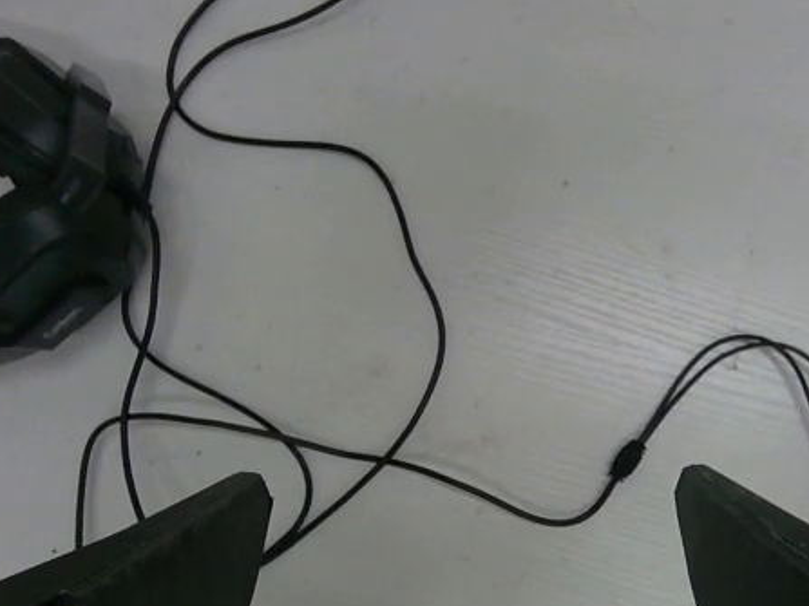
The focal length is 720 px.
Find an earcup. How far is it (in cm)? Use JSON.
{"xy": [15, 265], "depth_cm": 29.8}
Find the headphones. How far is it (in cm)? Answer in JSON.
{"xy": [55, 246], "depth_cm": 30.1}
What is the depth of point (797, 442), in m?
0.346
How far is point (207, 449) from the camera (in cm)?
35.9
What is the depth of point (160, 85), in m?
0.369
